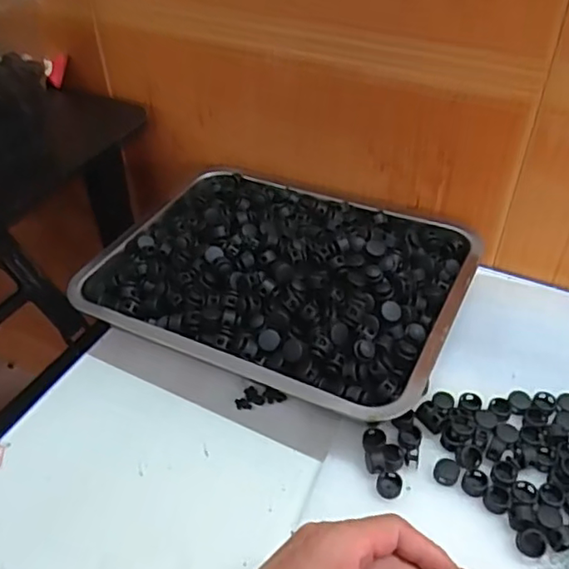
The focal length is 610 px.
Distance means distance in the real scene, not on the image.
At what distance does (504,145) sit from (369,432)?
0.272 metres

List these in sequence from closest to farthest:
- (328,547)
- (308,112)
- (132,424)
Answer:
(328,547)
(132,424)
(308,112)

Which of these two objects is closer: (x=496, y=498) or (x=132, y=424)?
(x=496, y=498)

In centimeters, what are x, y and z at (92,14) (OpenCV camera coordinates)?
(-20.3, -28.6, 64.1)

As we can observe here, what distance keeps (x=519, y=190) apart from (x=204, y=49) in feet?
1.108

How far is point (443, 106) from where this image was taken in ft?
1.731

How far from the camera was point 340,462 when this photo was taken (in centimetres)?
43.5

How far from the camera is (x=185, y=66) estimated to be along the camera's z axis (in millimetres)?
634

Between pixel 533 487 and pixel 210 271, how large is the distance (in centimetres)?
28.9

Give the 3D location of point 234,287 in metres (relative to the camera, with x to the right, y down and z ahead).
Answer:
(-0.040, 0.002, 0.487)

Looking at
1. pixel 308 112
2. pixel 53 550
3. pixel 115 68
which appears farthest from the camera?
pixel 115 68

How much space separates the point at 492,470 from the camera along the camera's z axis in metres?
0.421

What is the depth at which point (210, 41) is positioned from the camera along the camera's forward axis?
60.7cm

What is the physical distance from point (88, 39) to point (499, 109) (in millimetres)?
443

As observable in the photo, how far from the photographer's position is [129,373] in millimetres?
513

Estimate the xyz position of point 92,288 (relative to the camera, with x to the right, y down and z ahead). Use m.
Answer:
(-0.168, 0.003, 0.532)

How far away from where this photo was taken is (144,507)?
0.426 metres

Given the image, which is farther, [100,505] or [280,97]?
[280,97]

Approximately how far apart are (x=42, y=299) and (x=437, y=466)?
0.473 m

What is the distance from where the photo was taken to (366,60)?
54.2 centimetres

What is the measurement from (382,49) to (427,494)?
368 millimetres

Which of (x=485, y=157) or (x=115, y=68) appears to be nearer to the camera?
(x=485, y=157)

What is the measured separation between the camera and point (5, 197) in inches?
20.94
